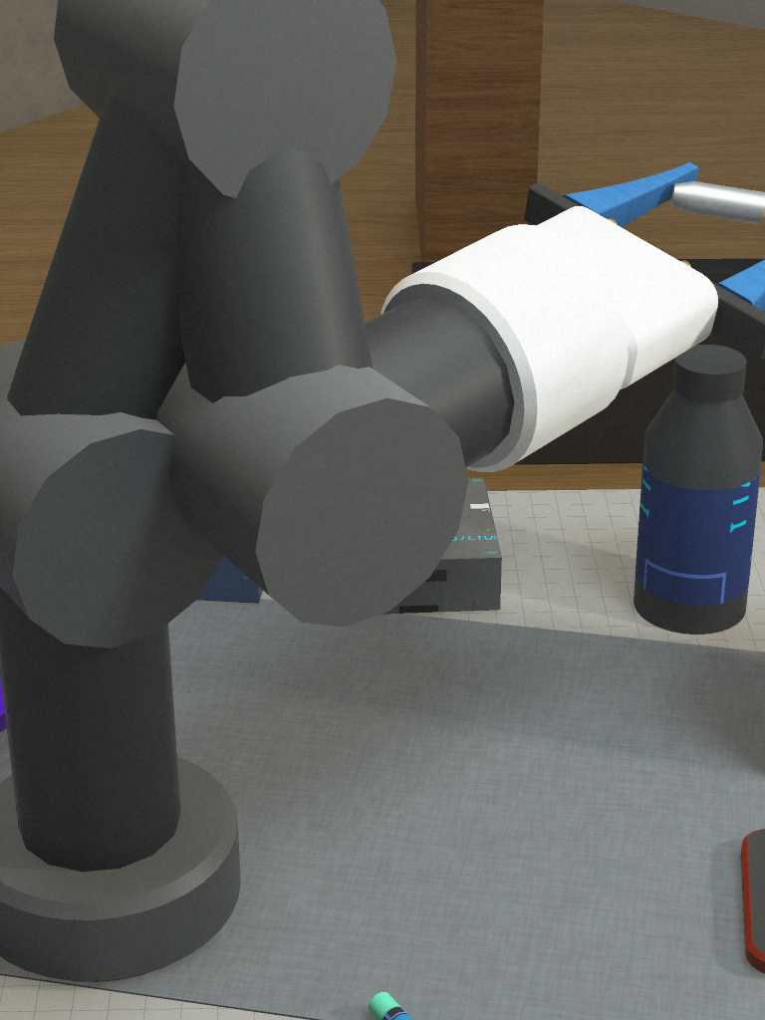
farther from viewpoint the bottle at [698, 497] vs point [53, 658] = bottle at [698, 497]
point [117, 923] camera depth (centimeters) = 66.2
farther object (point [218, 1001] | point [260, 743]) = point [260, 743]
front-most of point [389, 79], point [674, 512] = point [389, 79]
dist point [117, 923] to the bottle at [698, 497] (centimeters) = 31.8
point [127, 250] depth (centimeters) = 58.8
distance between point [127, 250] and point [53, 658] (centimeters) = 13.7
